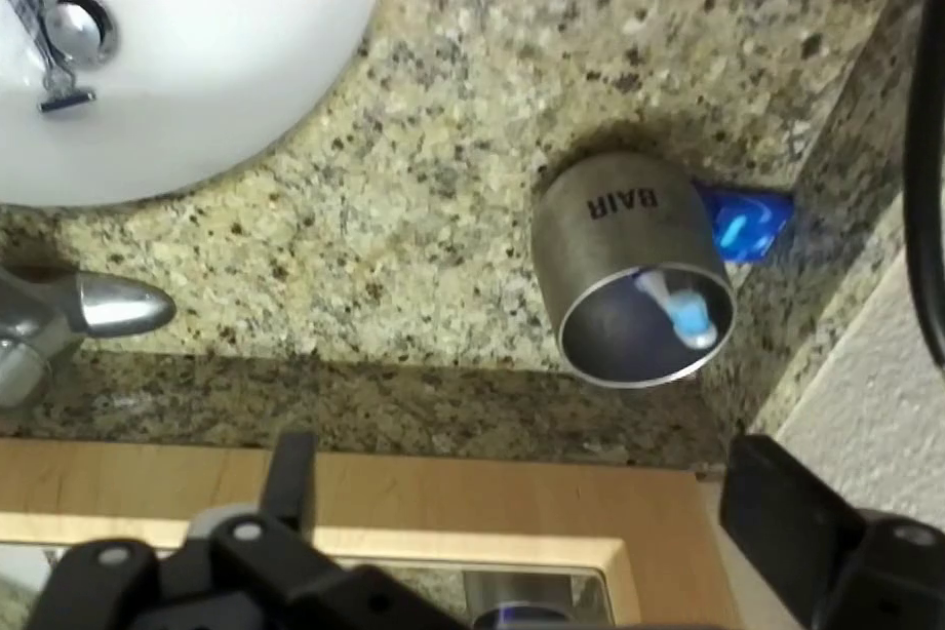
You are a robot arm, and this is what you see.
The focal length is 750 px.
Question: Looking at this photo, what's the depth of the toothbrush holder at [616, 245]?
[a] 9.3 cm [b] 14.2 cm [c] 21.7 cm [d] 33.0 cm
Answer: d

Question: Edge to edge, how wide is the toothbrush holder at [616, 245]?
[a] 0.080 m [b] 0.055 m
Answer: a

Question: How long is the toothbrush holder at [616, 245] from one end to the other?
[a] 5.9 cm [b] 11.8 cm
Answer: b

